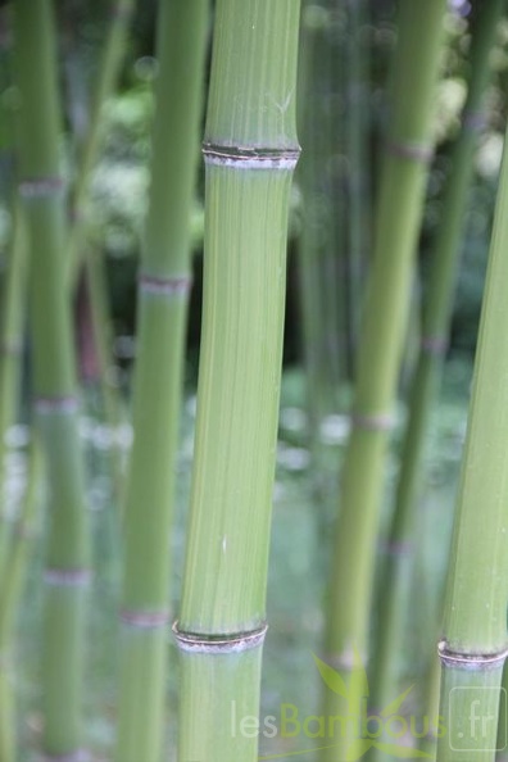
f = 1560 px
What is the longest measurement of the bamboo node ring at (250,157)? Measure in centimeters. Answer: Approximately 5.0 centimeters.
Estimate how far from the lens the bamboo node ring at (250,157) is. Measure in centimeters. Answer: 82.8 centimeters from the camera.
